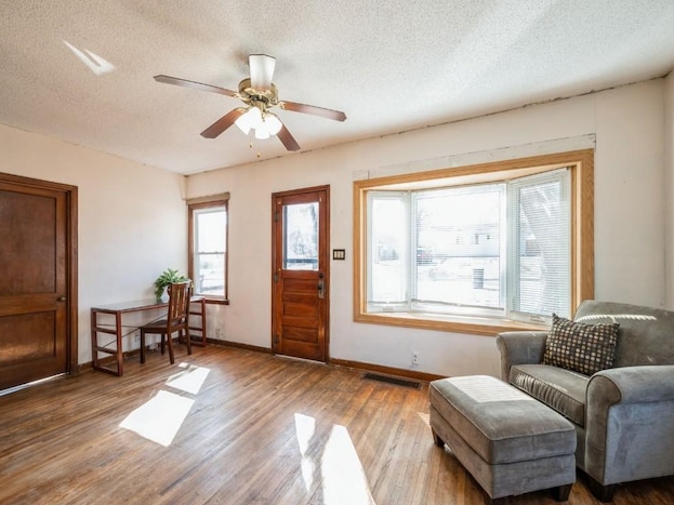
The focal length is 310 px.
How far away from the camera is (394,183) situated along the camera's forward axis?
3.42 metres

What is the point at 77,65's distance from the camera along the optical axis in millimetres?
2133

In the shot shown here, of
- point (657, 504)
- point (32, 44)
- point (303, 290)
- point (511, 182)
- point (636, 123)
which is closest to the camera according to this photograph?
point (657, 504)

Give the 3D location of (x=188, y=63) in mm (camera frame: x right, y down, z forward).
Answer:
(-1026, -1311, 2120)

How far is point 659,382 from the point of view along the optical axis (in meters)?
1.58

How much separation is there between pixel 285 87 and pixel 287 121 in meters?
0.62

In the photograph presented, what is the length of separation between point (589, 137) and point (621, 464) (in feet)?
7.85

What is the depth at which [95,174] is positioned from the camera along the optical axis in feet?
12.4

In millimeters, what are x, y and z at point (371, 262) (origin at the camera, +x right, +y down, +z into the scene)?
(423, 120, 3723)

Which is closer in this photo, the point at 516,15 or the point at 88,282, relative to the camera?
the point at 516,15

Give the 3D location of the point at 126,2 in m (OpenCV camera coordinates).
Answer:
(-1.12, -1.33, 1.63)

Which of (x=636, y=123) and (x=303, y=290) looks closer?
(x=636, y=123)

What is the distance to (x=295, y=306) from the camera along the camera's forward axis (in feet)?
13.1

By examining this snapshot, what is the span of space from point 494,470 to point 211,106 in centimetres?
331

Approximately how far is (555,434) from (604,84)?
8.73ft

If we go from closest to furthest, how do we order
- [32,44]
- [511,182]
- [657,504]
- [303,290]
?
[657,504] < [32,44] < [511,182] < [303,290]

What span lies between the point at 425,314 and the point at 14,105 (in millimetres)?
4446

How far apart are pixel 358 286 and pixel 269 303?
135 cm

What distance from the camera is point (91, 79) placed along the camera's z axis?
230cm

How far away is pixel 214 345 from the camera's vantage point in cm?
463

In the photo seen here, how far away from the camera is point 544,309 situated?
2952 millimetres

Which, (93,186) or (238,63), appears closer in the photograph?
(238,63)

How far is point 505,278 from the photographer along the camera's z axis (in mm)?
3252
